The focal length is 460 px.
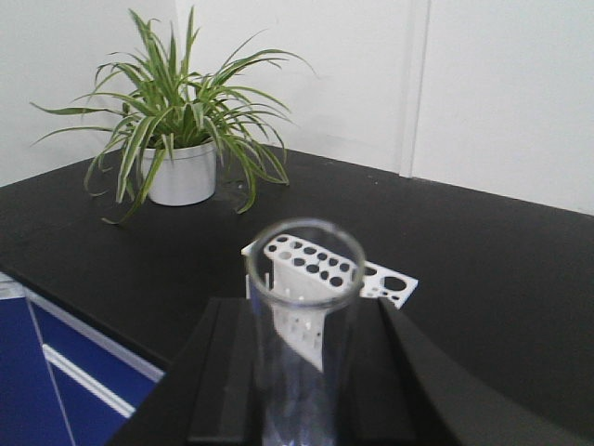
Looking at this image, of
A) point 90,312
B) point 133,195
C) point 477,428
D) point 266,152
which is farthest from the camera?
point 266,152

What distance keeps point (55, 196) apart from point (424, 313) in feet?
2.636

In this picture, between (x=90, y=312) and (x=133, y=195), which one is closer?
(x=90, y=312)

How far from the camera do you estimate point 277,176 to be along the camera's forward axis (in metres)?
1.103

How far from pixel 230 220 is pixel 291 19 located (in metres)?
0.554

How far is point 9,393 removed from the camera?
0.939 metres

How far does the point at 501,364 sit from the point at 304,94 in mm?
826

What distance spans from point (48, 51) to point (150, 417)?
1.181 metres

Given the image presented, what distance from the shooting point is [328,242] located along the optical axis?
107 mm

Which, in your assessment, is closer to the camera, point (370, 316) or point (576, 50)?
point (370, 316)

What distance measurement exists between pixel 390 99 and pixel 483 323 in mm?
599

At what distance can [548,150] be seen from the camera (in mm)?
918

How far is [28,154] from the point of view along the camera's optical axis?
1.069 m

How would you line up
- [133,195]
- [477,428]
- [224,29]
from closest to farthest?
1. [477,428]
2. [133,195]
3. [224,29]

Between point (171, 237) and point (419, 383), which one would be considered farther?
point (171, 237)

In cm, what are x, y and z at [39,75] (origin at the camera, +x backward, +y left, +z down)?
(-104.7, 58.3, -29.9)

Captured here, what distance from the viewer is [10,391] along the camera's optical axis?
93.7 centimetres

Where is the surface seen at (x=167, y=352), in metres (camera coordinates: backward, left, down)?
(-0.580, 0.163, 0.182)

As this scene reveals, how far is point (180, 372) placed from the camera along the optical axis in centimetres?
8.9

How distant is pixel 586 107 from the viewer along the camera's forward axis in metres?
0.855

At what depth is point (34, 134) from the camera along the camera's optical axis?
1.070 m

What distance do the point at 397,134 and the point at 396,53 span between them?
18.2cm

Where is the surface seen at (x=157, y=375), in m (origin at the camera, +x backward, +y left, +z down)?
(-0.637, 0.193, 0.232)
